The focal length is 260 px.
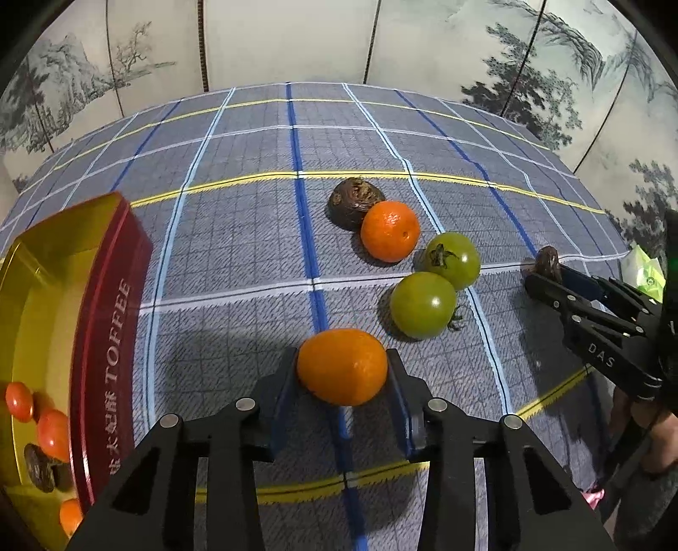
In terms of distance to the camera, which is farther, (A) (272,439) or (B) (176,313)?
(B) (176,313)

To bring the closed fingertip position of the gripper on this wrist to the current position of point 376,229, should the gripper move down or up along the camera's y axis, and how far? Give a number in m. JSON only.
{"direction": "up", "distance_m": 0.067}

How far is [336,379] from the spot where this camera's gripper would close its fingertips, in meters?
0.036

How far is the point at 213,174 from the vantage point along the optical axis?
19.9 centimetres

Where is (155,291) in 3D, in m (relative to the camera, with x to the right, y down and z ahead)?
(-0.118, 0.003, 0.136)

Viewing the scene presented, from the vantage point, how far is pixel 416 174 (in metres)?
0.228

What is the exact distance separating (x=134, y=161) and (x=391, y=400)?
0.350m

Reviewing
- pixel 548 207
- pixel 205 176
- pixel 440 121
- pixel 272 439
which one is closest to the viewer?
pixel 272 439

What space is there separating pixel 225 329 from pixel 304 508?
0.102 m

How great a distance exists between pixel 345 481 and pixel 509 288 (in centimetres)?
17.2

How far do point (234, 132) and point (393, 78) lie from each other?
67.0cm

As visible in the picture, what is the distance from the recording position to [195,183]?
7.54 inches

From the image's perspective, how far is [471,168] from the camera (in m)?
0.258

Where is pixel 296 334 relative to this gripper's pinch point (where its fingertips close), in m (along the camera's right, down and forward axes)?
(-0.022, -0.010, 0.004)

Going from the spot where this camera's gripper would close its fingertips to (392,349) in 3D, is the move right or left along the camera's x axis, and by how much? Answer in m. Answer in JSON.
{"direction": "right", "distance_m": 0.024}

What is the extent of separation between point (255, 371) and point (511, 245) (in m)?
0.226

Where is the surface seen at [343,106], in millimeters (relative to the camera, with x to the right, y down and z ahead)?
(5, -260, 310)

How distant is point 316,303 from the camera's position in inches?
5.74

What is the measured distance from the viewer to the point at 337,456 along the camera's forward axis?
10.4cm

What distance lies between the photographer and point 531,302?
0.165 meters

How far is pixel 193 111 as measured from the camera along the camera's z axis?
28.5 centimetres

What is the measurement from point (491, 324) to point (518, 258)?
0.083m

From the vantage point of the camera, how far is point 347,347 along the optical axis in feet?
0.325

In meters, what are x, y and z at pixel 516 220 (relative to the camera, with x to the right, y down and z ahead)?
(0.183, -0.068, 0.217)

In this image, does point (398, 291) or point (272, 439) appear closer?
point (272, 439)

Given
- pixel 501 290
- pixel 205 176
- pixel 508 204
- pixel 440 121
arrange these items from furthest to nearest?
pixel 440 121 → pixel 508 204 → pixel 205 176 → pixel 501 290
